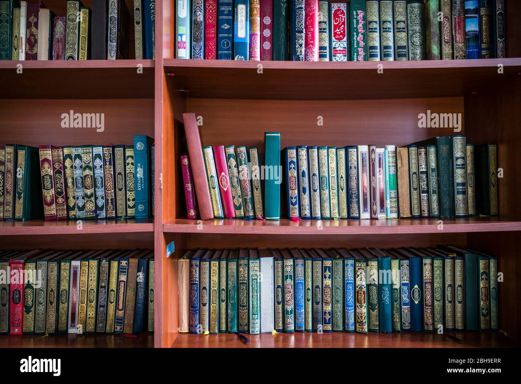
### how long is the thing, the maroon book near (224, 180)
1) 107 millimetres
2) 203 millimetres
2) 203 millimetres

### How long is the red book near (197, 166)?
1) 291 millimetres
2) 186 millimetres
1) 291 millimetres

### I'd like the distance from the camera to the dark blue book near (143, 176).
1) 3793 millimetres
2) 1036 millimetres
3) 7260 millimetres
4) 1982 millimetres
2) 1036 millimetres

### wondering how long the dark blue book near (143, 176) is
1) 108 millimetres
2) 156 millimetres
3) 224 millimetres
3) 224 millimetres

